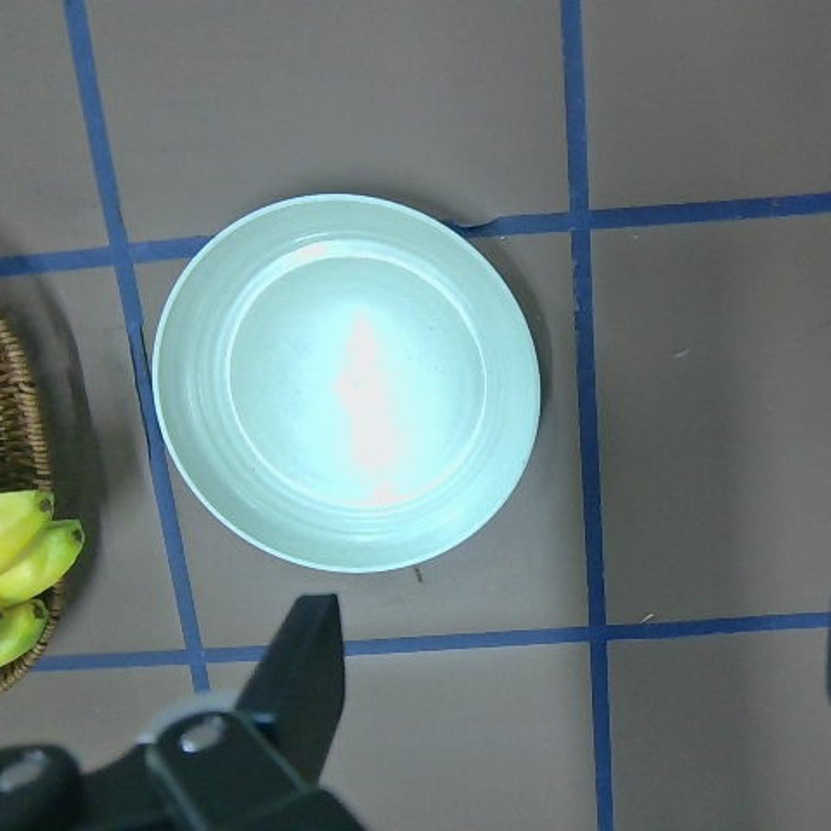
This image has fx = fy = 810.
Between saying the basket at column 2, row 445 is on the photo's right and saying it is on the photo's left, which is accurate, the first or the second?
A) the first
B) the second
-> B) the second
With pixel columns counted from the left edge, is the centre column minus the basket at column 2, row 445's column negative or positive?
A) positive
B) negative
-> A) positive
